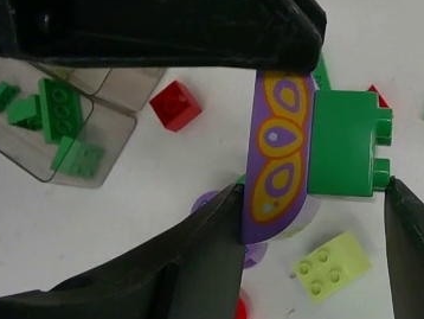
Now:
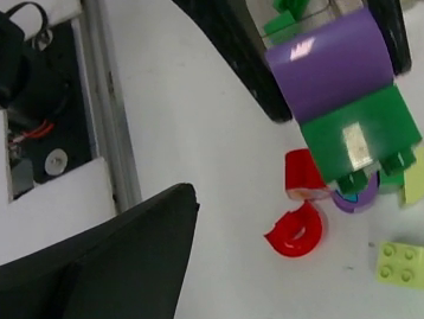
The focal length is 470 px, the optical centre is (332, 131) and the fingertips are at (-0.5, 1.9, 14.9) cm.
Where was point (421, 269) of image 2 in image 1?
[342, 260]
